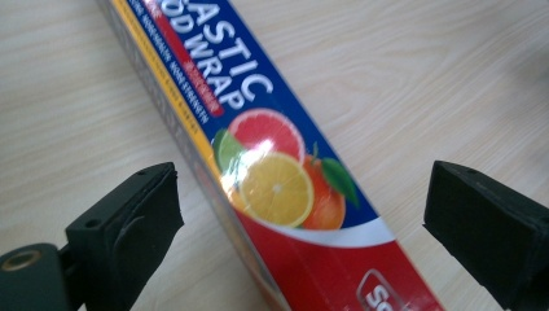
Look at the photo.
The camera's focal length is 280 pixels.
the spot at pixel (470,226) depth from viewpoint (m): 0.076
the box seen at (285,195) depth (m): 0.110
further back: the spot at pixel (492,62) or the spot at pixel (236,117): spot at pixel (492,62)
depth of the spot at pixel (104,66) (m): 0.170
